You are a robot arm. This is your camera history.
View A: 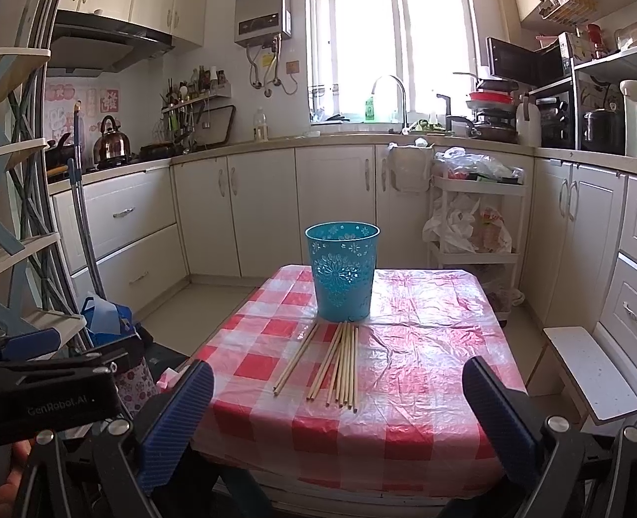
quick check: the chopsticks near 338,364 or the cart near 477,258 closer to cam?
chopsticks
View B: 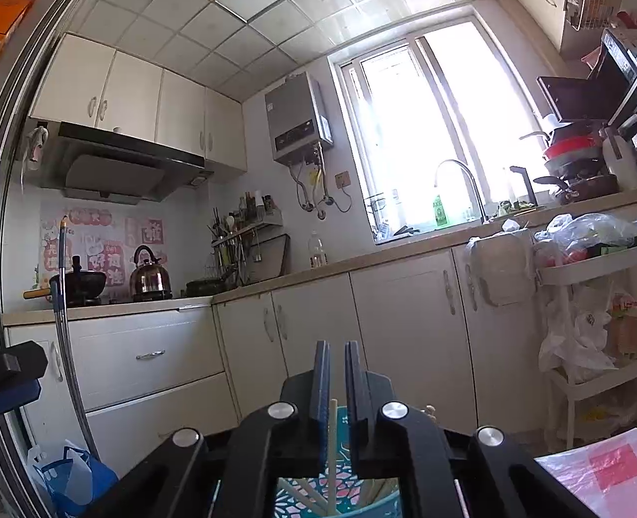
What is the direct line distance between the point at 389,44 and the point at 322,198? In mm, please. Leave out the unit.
1171
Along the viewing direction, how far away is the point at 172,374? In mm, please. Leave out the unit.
1145
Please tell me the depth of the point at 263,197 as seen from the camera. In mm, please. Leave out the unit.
1906
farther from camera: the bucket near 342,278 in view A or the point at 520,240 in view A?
point at 520,240 in view A
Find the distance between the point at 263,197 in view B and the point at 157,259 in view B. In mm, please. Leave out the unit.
777
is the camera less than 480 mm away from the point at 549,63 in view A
No.
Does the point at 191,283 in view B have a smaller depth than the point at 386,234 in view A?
No.
